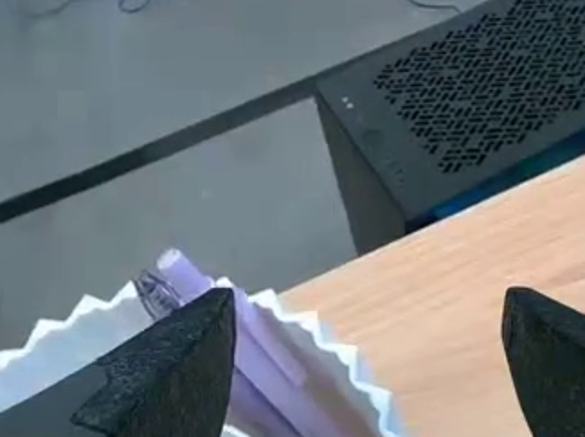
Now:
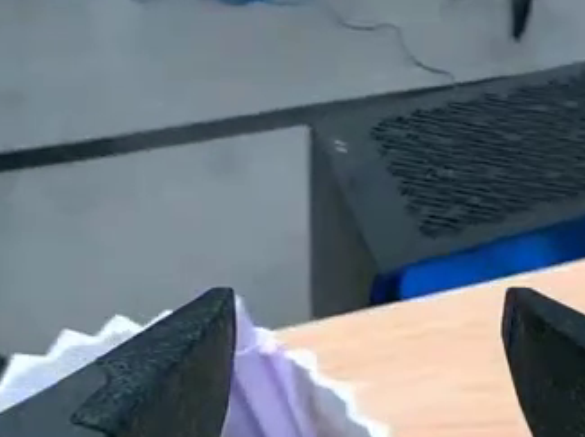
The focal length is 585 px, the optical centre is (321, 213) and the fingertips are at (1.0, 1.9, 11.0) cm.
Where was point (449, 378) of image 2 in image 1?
[470, 299]
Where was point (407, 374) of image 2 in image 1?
[424, 305]
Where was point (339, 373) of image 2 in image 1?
[355, 317]
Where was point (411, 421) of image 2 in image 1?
[429, 352]
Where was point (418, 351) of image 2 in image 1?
[431, 279]
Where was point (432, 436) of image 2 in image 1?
[450, 365]
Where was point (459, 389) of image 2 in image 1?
[481, 307]
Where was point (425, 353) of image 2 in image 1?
[438, 280]
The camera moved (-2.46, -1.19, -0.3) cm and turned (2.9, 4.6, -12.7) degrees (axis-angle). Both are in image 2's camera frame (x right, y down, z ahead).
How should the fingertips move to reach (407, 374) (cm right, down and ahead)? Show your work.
In image 1: (424, 305)
Lens distortion: small
Corrected for the turn = (424, 305) rotated by (-2.9, -4.6, 12.7) degrees = (351, 350)
Shift in x = 351 - 407 = -56 px
Pixels from centre = 351 - 321 = 30 px
Depth = (focal length * move right - pixels from centre * move ahead) / shift = (585 * (-2.46) - 30 * (-0.3)) / (-56) = (-1439.1 - (-9)) / (-56) = -1430.1 / (-56) = 25.5 cm
Right of the camera = (x - centre x) * depth / focal length = (407 - 321) * 25.5 / 585 = 3.7 cm
Down from the camera = (y - centre y) * depth / focal length = (374 - 213) * 25.5 / 585 = 7.0 cm
Offset = (right, down, depth) - fingertips = (3.7, 7.0, 25.5) - (1.0, 1.9, 11.0) = (2.7, 5.1, 14.5) cm
Between the fingers? no
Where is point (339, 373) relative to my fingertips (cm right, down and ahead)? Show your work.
In image 1: (355, 317)
Lens distortion: small
Corrected for the turn = (355, 317) rotated by (-2.9, -4.6, 12.7) degrees = (281, 347)
Shift in x = 281 - 339 = -58 px
Pixels from centre = 281 - 321 = -40 px
Depth = (focal length * move right - pixels from centre * move ahead) / shift = (585 * (-2.46) - (-40) * (-0.3)) / (-58) = (-1439.1 - 12) / (-58) = -1451.1 / (-58) = 25.0 cm
Right of the camera = (x - centre x) * depth / focal length = (339 - 321) * 25.0 / 585 = 0.8 cm
Down from the camera = (y - centre y) * depth / focal length = (373 - 213) * 25.0 / 585 = 6.8 cm
Offset = (right, down, depth) - fingertips = (0.8, 6.8, 25.0) - (1.0, 1.9, 11.0) = (-0.2, 4.9, 14.0) cm
Between the fingers? no
